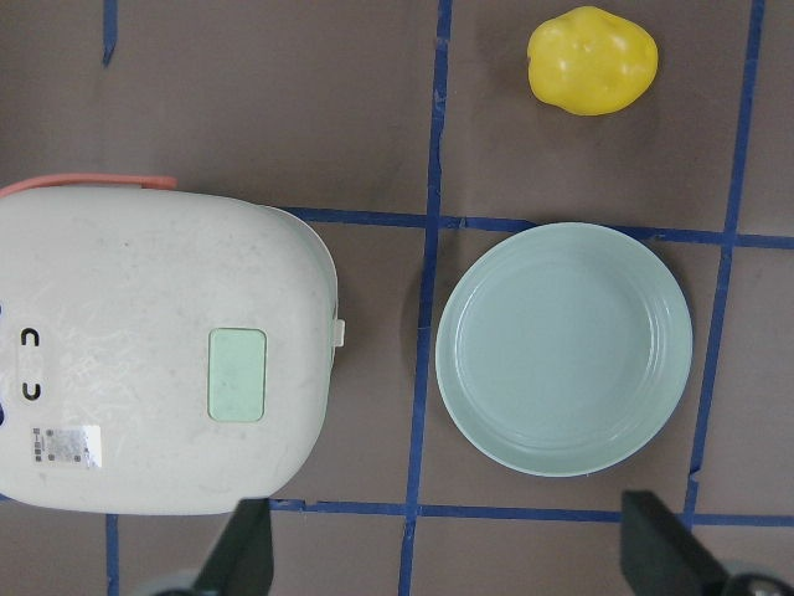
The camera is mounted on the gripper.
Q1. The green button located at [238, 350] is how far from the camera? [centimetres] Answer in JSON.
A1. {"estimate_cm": 27}

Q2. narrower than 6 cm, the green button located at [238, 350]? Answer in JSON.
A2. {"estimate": true}

